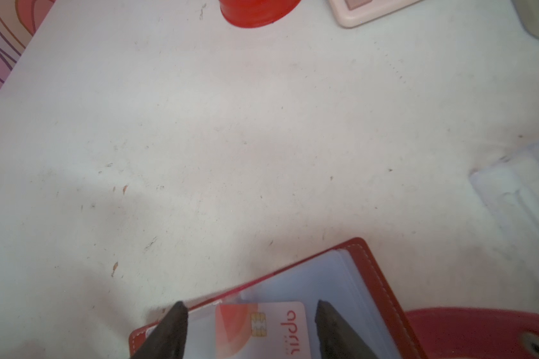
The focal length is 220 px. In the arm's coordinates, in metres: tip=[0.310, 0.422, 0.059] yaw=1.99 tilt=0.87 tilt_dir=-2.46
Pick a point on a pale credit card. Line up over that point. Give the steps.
Pale credit card: pixel (262, 332)
Going straight down, the gripper lands at: (264, 304)
Gap right in the picture: about -0.002 m
Gap up in the picture: about -0.014 m
Picture right, in the arm's axes = (cos(yaw), sin(yaw)) = (cos(1.99), sin(1.99)) = (-0.407, 0.913)
Picture up, in the arm's axes = (-sin(yaw), cos(yaw)) = (-0.913, -0.407)
Move = gap right * picture right + gap up * picture up = -0.002 * (-0.407, 0.913) + (-0.014) * (-0.913, -0.407) = (0.014, 0.004) m
New position = tip + move = (0.310, 0.422) + (0.014, 0.004) = (0.324, 0.426) m
Length of the move = sqrt(0.014^2 + 0.004^2) = 0.015 m
Lined up before the move (within 0.02 m)? 0.015 < 0.02, so yes
